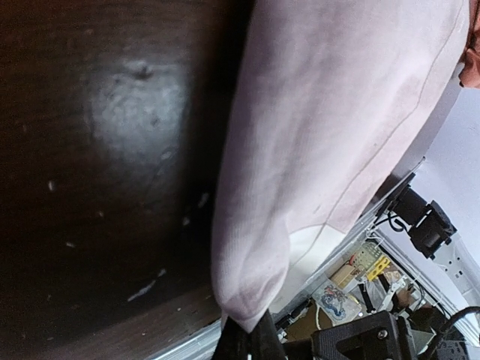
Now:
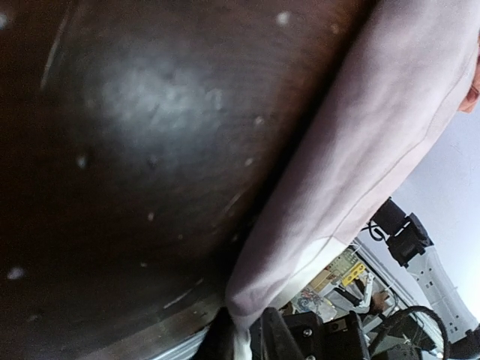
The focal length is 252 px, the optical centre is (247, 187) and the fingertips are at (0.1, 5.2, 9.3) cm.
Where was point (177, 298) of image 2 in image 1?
[140, 290]
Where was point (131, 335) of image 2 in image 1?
[100, 332]
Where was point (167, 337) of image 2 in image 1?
[155, 336]
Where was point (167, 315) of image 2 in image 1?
[139, 310]
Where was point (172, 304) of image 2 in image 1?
[136, 296]
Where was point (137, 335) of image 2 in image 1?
[109, 332]
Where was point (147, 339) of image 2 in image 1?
[126, 337]
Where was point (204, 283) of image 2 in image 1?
[170, 276]
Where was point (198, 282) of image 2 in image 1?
[160, 273]
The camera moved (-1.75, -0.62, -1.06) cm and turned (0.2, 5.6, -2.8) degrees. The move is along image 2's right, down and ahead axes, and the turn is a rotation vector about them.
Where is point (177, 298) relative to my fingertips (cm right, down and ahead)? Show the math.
In image 1: (140, 290)
Lens distortion: too large to triangulate
Estimated depth ≈ 7.5 cm
Right of the camera ≈ -2.3 cm
Down from the camera ≈ 3.6 cm
Offset = (right, down, depth) − fingertips = (-2.3, 3.6, 7.5) − (0.1, 5.2, 9.3) = (-2.4, -1.6, -1.8) cm
Would closing now pinch that exact spot? no
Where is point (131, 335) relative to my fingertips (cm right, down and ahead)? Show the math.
In image 1: (100, 332)
Lens distortion: too large to triangulate
Estimated depth ≈ 7.4 cm
Right of the camera ≈ -4.2 cm
Down from the camera ≈ 5.3 cm
Offset = (right, down, depth) − fingertips = (-4.2, 5.3, 7.4) − (0.1, 5.2, 9.3) = (-4.3, 0.1, -1.9) cm
Would closing now pinch that exact spot? maybe
